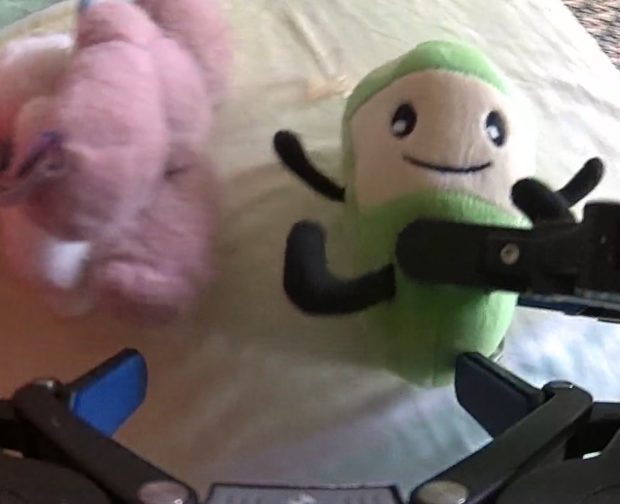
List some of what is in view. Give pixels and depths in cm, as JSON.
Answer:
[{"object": "pink plush", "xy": [105, 146], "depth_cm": 10.9}]

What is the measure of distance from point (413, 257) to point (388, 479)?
0.093 m

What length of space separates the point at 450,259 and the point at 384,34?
0.182 m

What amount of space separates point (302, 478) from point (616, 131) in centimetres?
26.0

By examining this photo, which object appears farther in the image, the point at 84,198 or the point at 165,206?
the point at 165,206

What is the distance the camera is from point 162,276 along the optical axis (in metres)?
0.147

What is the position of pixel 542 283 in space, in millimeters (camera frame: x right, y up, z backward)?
(60, -8, -112)

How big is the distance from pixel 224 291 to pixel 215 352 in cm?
2.6

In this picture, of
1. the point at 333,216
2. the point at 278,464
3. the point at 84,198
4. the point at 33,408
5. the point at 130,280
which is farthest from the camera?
the point at 333,216

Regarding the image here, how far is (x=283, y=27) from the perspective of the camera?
259 millimetres

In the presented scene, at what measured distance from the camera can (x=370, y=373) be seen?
0.187 m

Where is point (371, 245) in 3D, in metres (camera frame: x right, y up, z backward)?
(0.020, 0.002, -0.156)

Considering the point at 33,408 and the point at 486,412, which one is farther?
the point at 486,412

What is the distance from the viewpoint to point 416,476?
0.562ft

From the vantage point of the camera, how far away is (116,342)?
186mm

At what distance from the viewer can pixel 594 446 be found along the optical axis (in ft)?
0.270

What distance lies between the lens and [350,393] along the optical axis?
184 mm

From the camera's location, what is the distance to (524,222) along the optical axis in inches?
5.81
